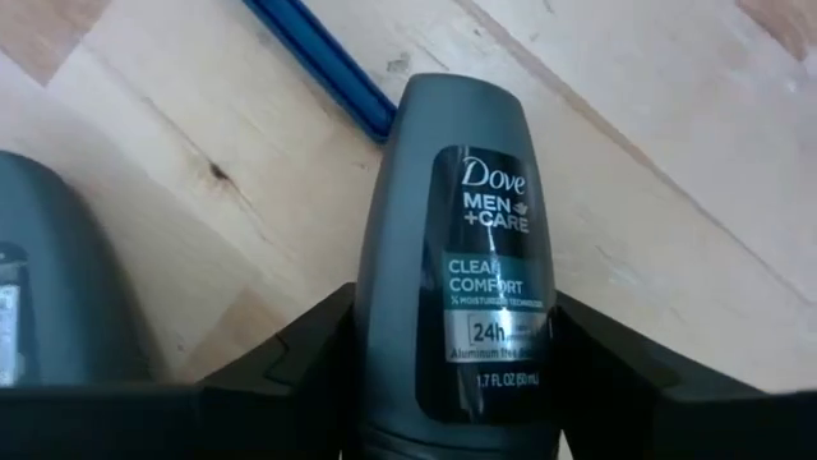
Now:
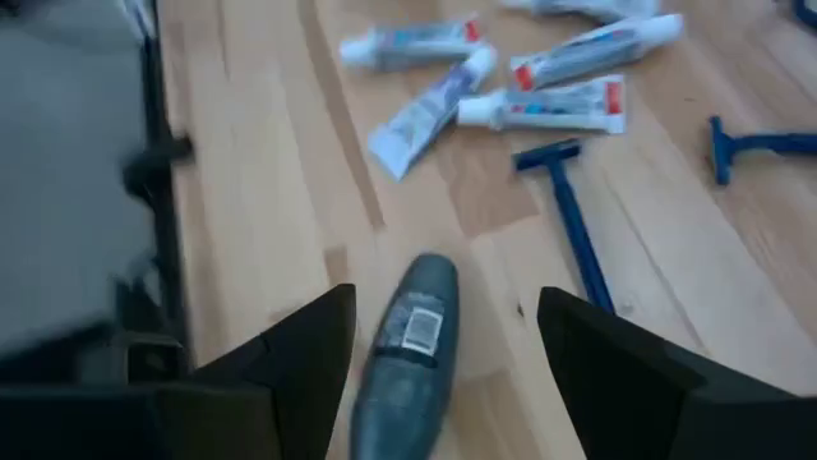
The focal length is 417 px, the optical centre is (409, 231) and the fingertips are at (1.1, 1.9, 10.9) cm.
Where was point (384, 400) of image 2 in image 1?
out of view
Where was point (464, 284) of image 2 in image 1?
[78, 171]
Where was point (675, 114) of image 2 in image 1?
out of view
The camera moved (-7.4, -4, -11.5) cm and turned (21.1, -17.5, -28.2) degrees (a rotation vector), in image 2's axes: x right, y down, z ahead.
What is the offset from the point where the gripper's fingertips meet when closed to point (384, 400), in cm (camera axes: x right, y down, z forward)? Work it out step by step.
Same point in image 1: out of view, so can't triangulate
Depth ≈ 18.3 cm
Right of the camera = (x - centre x) × depth / focal length = (384 - 409) × 18.3 / 417 = -1.1 cm
Down from the camera = (y - centre y) × depth / focal length = (400 - 231) × 18.3 / 417 = 7.4 cm
From the fingertips = (right, down, depth) - fingertips = (-1.1, 7.4, 18.3) - (1.1, 1.9, 10.9) = (-2.2, 5.5, 7.4) cm
Would closing now pinch that exact spot? no
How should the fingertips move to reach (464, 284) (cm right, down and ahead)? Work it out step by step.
Same point in image 1: (78, 171)
Lens distortion: small
With the camera's turn undone = (78, 171) rotated by (-21.1, 17.5, 28.2) degrees = (273, 223)
Shift in x = 273 - 464 = -191 px
Pixels from centre = 273 - 409 = -136 px
Depth = (focal length × move right - pixels from centre × move ahead) / shift = (417 × (-7.4) - (-136) × (-11.5)) / (-191) = (-3085.8 - 1564) / (-191) = -4649.8 / (-191) = 24.3 cm
Right of the camera = (x - centre x) × depth / focal length = (464 - 409) × 24.3 / 417 = 3.2 cm
Down from the camera = (y - centre y) × depth / focal length = (284 - 231) × 24.3 / 417 = 3.1 cm
From the fingertips = (right, down, depth) - fingertips = (3.2, 3.1, 24.3) - (1.1, 1.9, 10.9) = (2.1, 1.2, 13.4) cm
Would closing now pinch that exact spot? no
